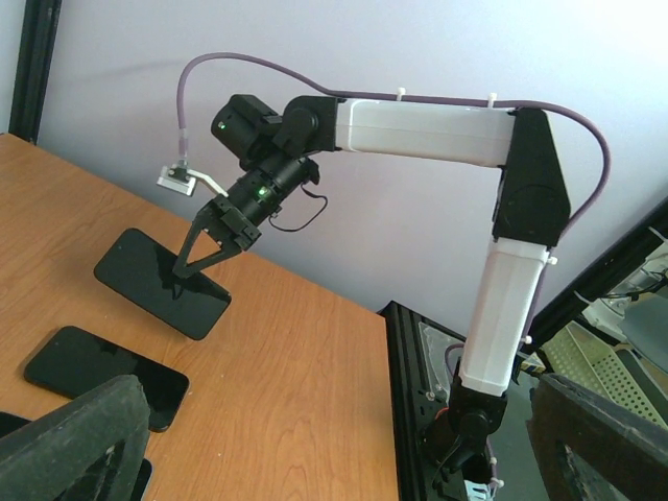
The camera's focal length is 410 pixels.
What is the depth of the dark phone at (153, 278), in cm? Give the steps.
True size: about 14.4 cm
Edge pixels: (109, 249), (216, 320)
Apparent size = sqrt((216 - 109)^2 + (320 - 249)^2) = 128 px
Distance = focal length * true size / apparent size = 410 * 14.4 / 128 = 46.1 cm
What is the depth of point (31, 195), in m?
0.559
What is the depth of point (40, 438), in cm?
6.3
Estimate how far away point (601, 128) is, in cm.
63.4
